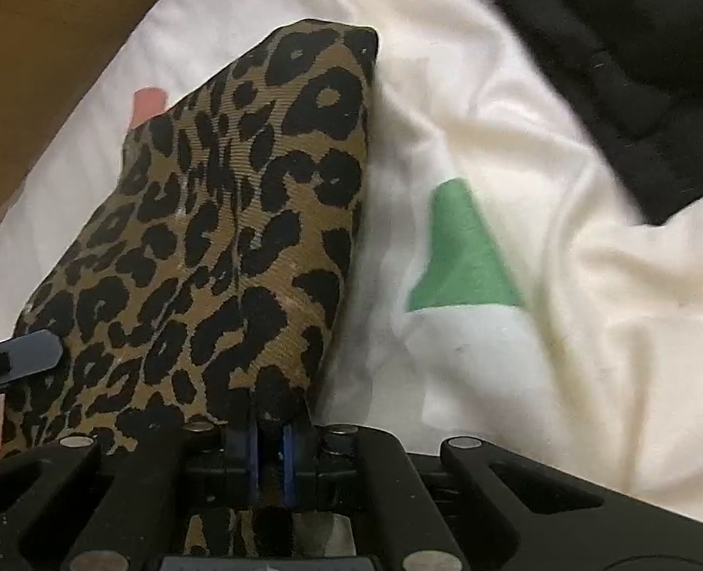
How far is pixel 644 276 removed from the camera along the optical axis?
130 millimetres

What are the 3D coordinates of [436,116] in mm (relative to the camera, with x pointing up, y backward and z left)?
(56, -181, -29)

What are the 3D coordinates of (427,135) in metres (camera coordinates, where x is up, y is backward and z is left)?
(0.048, -0.176, -0.025)

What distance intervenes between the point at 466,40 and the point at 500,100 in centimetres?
3.1

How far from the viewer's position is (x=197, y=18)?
0.296 m

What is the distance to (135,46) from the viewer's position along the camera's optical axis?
35.3 centimetres

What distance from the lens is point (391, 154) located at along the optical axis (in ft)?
0.620

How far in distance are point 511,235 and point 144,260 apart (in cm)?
14.0

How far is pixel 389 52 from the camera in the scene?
202 millimetres

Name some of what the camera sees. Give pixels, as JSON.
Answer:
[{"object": "leopard-print garment", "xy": [216, 238]}]

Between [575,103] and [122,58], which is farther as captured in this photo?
[122,58]

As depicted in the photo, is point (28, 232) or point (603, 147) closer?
point (603, 147)

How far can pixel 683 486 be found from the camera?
112 mm

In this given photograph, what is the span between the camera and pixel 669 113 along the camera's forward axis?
0.396 feet

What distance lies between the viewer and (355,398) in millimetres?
172

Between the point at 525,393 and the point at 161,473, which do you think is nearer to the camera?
the point at 161,473

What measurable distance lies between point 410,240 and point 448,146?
0.033 meters

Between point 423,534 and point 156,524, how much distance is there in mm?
33
